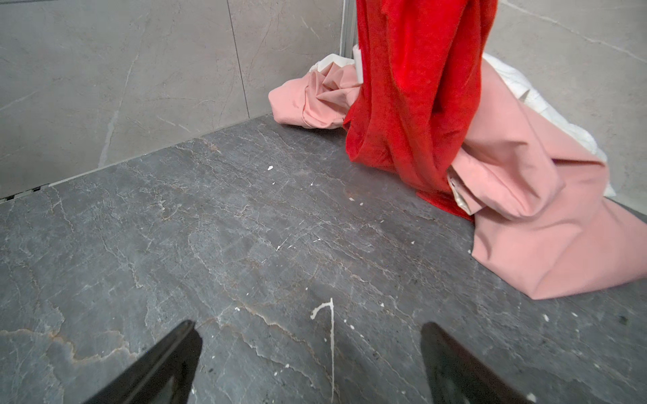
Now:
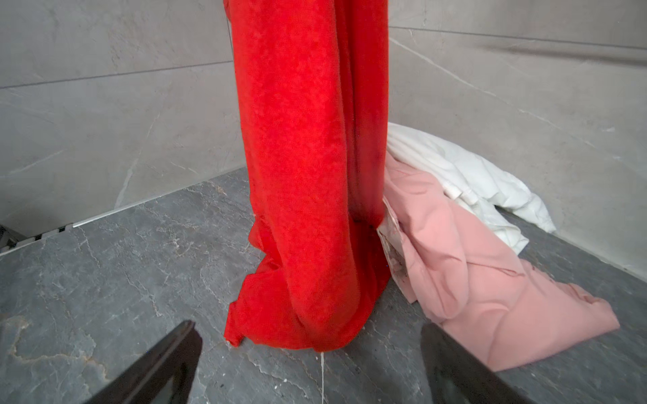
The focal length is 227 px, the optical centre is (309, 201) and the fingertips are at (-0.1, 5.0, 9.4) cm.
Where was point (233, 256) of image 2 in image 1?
[227, 220]
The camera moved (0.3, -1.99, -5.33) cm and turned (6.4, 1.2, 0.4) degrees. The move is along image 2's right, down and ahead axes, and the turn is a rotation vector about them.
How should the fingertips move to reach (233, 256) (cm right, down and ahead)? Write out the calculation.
Same point in image 1: (227, 220)
Lens distortion: small
Corrected for the turn = (227, 220) rotated by (-6.4, -1.2, -0.4) degrees = (220, 247)
Shift in x = 220 - 233 = -13 px
Pixels from centre = 220 - 309 = -89 px
Depth = (focal length × move right - pixels from centre × move ahead) / shift = (227 × 0.3 - (-89) × (-5.33)) / (-13) = (68.1 - 474.37) / (-13) = -406.27 / (-13) = 31.3 cm
Right of the camera ≈ -10.5 cm
Down from the camera ≈ 7.0 cm
From the fingertips = (right, down, depth) - fingertips = (-10.5, 7.0, 31.3) - (-0.1, 5.0, 9.4) = (-10.4, 2.0, 21.9) cm
Between the fingers? no
